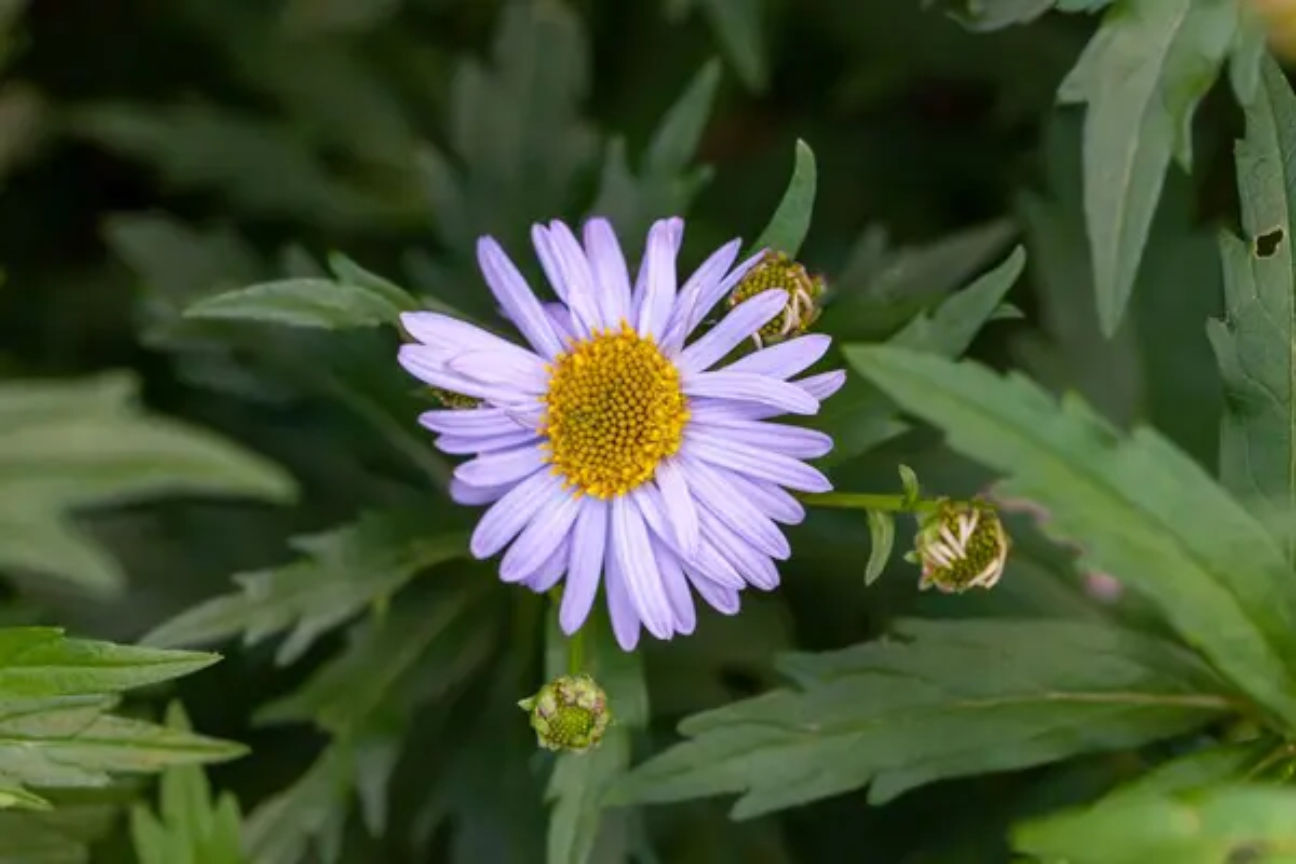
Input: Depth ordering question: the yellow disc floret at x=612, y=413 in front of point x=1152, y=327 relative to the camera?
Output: yes
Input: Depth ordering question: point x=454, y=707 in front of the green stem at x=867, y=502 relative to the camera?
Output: no
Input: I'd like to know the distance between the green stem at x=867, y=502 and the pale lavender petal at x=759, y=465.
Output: 9 mm
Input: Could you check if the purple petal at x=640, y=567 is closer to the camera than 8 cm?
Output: no
